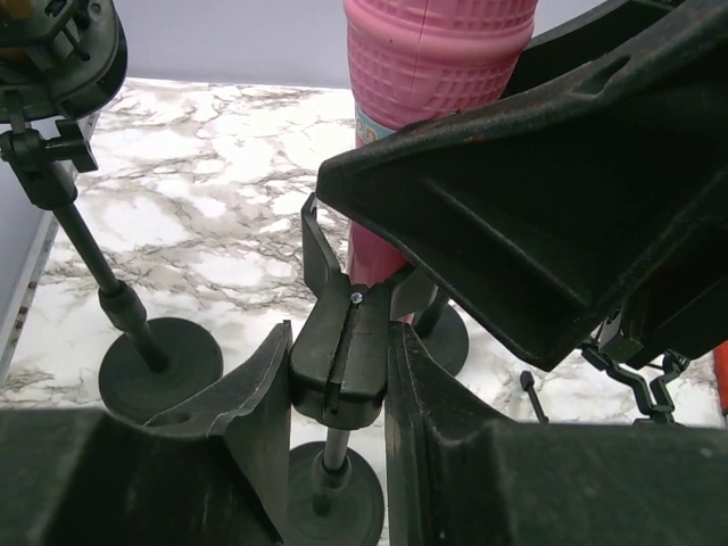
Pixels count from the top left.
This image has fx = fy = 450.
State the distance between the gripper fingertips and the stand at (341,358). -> The gap is 0.024 m.
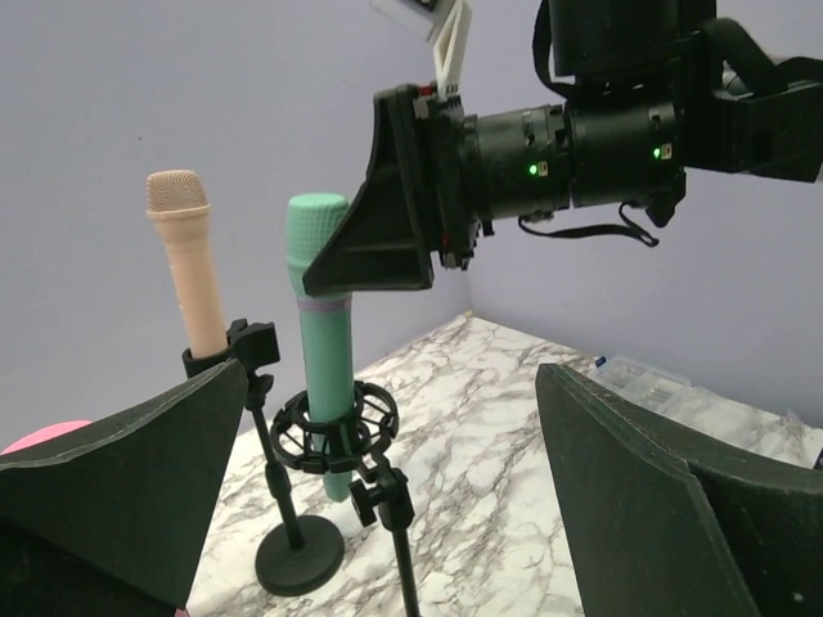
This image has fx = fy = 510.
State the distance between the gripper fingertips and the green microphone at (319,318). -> The gap is 0.180 m.
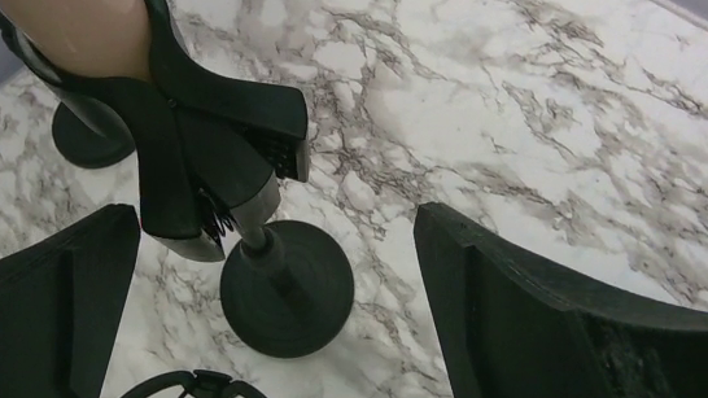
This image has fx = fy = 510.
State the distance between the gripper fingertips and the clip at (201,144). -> The gap is 0.032 m.
